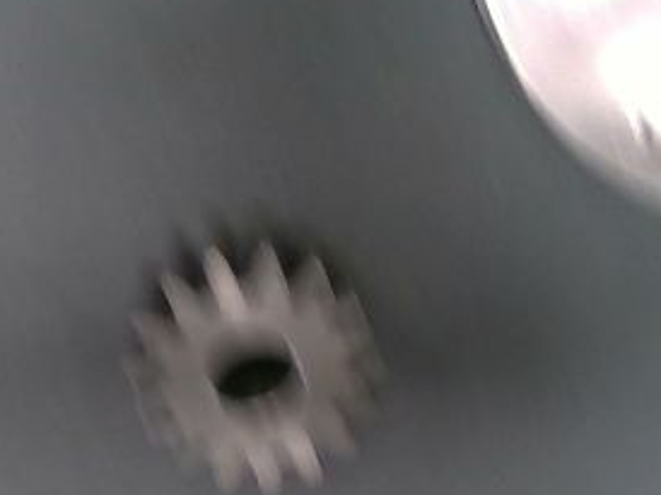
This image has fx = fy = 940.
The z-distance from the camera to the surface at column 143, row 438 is 18 centimeters.
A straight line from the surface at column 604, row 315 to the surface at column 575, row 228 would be 2 centimeters long.
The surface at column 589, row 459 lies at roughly 20 centimeters from the camera.
